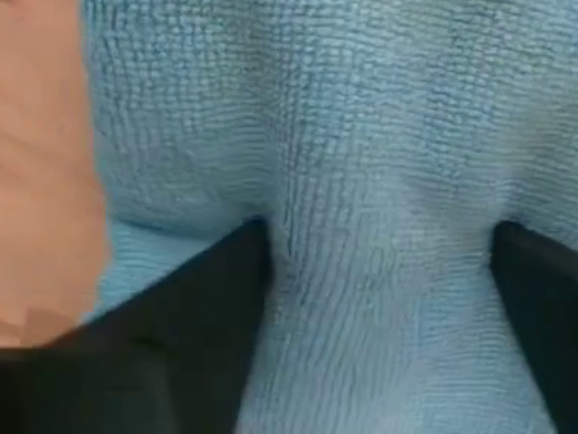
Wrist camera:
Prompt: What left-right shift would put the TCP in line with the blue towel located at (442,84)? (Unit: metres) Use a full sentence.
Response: With respect to the gripper tips, the lateral displacement of the blue towel located at (442,84) is 0.006 m right.

